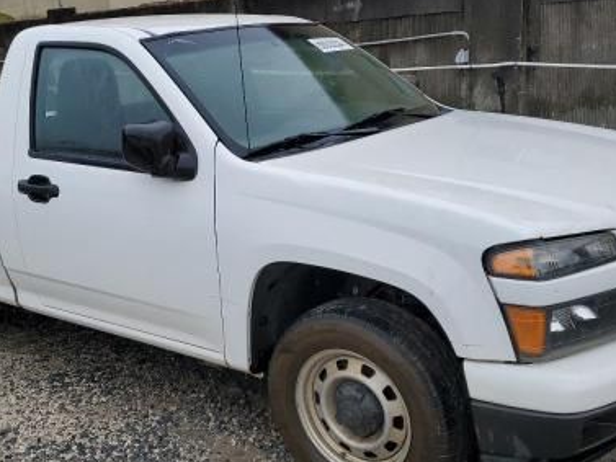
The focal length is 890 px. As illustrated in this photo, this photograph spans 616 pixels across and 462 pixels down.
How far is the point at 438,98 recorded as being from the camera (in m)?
9.27

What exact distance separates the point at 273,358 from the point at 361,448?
0.49 metres

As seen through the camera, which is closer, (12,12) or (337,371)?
(337,371)

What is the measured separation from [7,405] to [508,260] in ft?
9.56

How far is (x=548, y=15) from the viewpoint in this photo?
8364 millimetres

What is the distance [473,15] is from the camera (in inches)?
342

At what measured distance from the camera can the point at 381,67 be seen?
4.74 meters

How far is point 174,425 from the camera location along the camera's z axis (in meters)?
4.23

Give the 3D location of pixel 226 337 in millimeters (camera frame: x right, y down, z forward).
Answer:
(-338, 440, 3652)

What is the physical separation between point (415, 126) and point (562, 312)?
1416 mm

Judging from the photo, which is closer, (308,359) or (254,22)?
(308,359)

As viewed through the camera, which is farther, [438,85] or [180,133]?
[438,85]

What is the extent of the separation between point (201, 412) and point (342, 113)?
1.61 metres

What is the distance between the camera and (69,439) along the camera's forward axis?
4.15 m

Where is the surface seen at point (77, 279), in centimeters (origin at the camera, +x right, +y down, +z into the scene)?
(-110, 23, 417)

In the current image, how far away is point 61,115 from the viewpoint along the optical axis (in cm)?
423

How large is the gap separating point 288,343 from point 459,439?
0.74 m

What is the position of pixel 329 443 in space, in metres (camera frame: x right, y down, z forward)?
(0.08, 0.85, 3.51)

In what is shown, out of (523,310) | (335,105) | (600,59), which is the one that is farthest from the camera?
(600,59)

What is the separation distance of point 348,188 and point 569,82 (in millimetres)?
5817

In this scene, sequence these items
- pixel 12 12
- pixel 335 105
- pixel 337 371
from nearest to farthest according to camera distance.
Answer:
pixel 337 371 < pixel 335 105 < pixel 12 12

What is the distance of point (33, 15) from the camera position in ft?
67.8

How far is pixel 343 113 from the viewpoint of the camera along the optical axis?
159 inches
